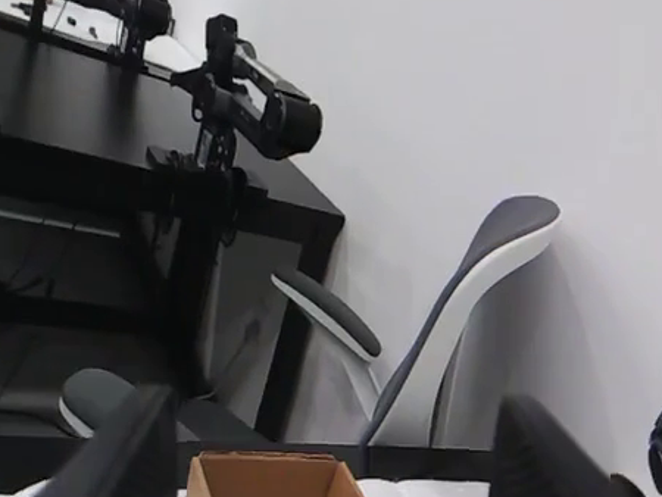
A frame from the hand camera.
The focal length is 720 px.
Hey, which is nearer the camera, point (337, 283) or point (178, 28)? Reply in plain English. Point (337, 283) sits closer.
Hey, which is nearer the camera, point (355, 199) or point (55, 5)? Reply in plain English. Point (355, 199) sits closer.
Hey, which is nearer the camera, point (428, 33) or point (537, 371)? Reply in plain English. Point (537, 371) sits closer.
